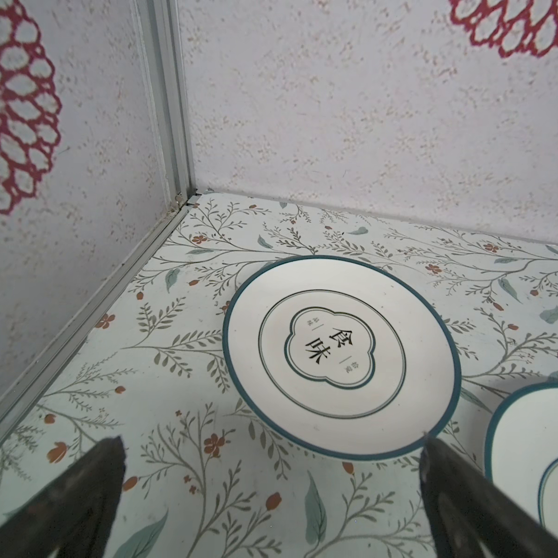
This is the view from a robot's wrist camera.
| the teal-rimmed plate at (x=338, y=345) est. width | 17.4 cm |
